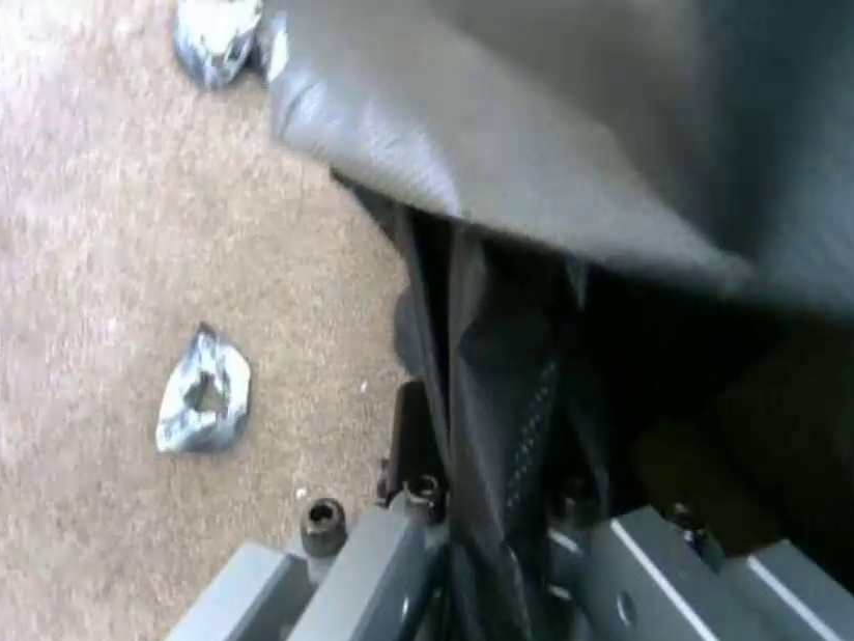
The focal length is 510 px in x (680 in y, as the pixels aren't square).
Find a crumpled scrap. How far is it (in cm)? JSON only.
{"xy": [205, 392], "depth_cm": 31.4}
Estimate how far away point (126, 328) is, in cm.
31.3
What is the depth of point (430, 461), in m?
0.113
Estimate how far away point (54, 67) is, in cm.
32.7
